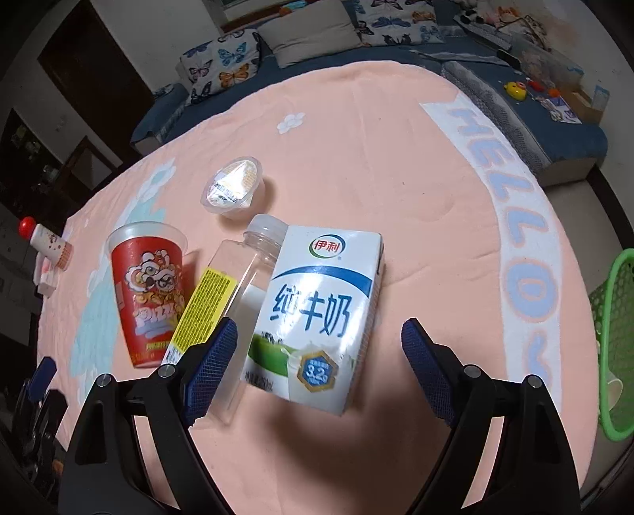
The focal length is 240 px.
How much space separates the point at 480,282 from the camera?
154mm

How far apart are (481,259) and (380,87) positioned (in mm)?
279

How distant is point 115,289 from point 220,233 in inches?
4.83

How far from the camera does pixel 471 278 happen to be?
15.7 centimetres

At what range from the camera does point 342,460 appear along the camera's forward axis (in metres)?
0.124

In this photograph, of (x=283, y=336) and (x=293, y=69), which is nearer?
(x=283, y=336)

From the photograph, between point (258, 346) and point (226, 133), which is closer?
point (258, 346)

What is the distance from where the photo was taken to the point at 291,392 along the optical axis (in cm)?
11.6

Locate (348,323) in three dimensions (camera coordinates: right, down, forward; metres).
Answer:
(0.016, 0.035, 0.125)

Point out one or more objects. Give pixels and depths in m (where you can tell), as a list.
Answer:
- milk carton [317,317]: 0.130 m
- green mesh trash basket [614,341]
- bottle [226,301]: 0.137 m

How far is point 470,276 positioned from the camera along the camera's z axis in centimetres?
15.8

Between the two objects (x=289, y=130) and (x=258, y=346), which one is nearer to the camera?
(x=258, y=346)

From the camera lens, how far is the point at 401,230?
7.42 inches

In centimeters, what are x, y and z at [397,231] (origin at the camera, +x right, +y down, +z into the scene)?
(6.3, -1.9, 18.9)

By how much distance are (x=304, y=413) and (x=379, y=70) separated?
1.473 ft

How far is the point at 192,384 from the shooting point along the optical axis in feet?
0.215

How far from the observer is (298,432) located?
0.141 metres

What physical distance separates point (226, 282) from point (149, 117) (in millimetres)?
1607
